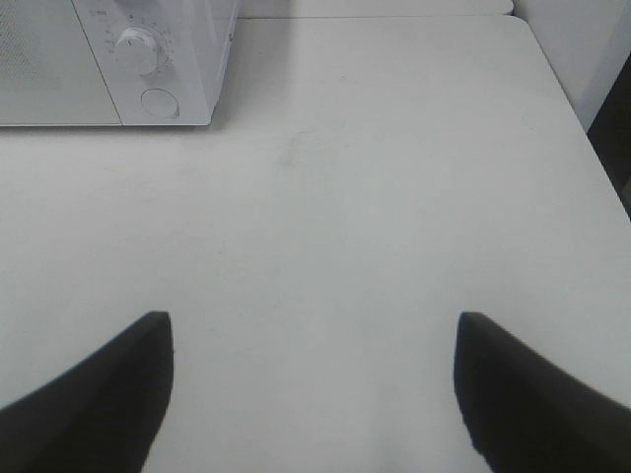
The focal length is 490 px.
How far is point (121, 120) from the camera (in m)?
0.513
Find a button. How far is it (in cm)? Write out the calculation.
Pixel: (159, 101)
Endpoints: (141, 103), (177, 103)
Apparent span = 177 − 141 = 36 px
Physical span ≈ 3.6 cm
Depth = focal length × physical span ÷ apparent span = 490 × 3.6 ÷ 36 = 49.0 cm
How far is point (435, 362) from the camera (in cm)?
36.2
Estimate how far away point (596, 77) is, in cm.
54.0
